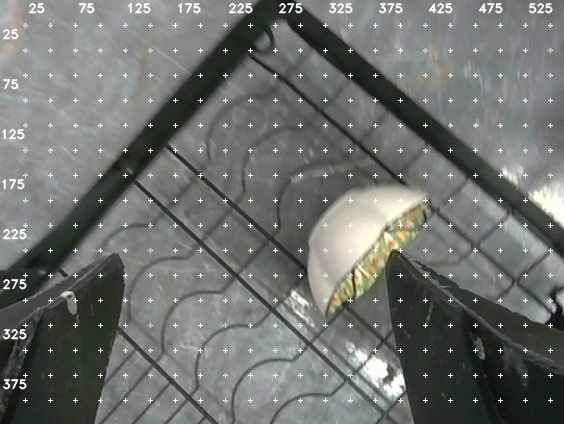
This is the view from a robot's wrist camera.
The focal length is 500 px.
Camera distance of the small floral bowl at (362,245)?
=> 11.0 inches
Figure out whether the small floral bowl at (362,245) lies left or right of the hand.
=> Right
